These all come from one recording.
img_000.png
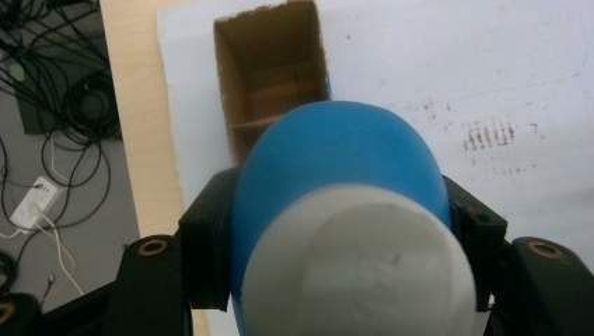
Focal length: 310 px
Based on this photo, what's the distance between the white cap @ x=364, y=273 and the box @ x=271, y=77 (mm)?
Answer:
416mm.
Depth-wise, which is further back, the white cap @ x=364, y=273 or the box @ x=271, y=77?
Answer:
The box.
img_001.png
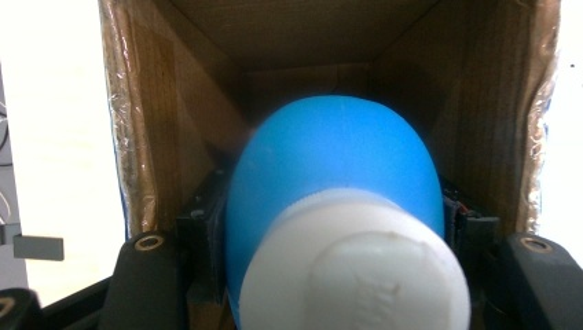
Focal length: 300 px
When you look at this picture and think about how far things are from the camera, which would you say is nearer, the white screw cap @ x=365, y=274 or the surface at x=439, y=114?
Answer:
The white screw cap @ x=365, y=274.
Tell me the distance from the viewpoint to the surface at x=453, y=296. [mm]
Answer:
53mm.
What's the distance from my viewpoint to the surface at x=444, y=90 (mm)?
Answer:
89mm.
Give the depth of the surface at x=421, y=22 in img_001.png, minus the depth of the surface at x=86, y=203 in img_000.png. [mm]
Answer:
-1063mm.
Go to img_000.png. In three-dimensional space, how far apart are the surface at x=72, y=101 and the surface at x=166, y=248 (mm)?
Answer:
1377mm.
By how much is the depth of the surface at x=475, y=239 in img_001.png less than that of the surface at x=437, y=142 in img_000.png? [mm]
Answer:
363mm.
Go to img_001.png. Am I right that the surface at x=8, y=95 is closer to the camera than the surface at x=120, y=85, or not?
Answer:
No.
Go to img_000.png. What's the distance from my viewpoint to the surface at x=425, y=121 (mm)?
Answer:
433mm.
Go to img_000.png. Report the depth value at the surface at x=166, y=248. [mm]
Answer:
70mm.
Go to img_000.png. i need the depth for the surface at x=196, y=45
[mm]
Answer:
452mm.
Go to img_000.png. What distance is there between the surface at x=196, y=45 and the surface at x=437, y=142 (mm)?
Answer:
380mm.
